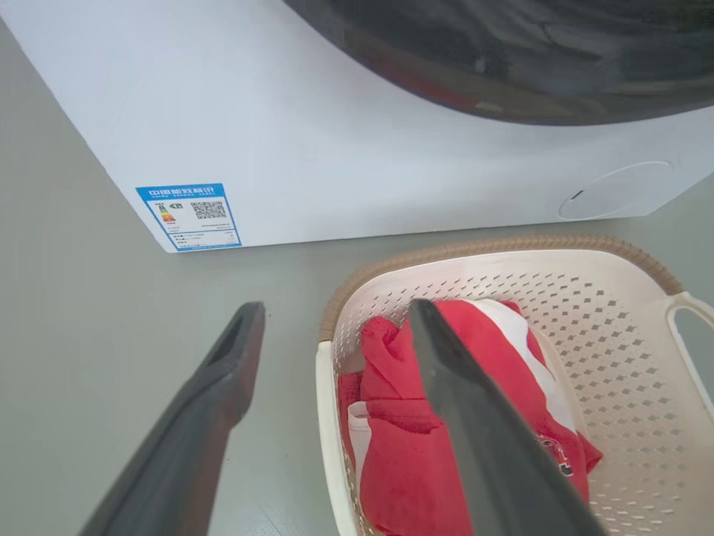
What is the depth value of the spot at (393, 149) (mm)? Answer: Approximately 273 millimetres.
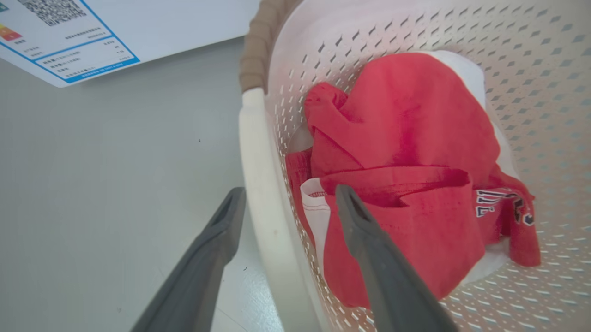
What is the depth value of the spot at (315, 138) (mm)? Answer: Approximately 172 millimetres.
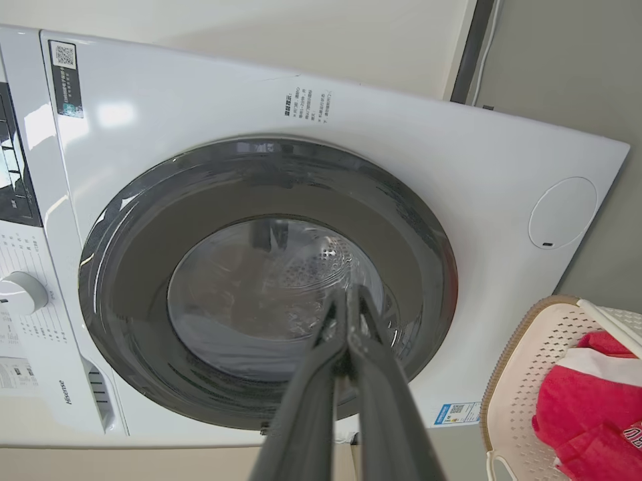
What is the depth value of the spot at (1, 250) (mm)? Answer: Approximately 424 millimetres.
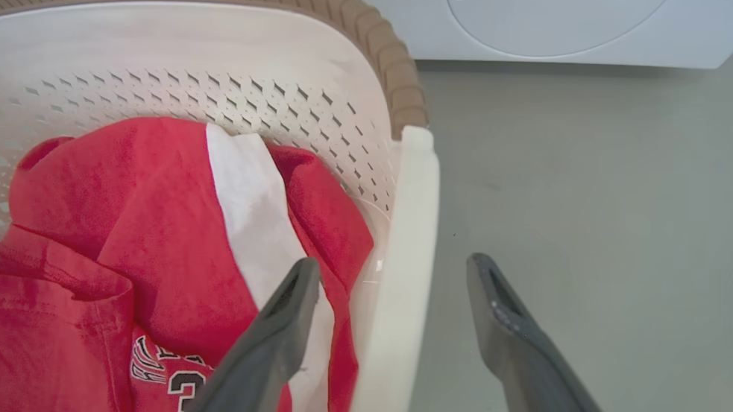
What is the depth value of the spot at (78, 166) (mm)? Answer: Approximately 204 millimetres.
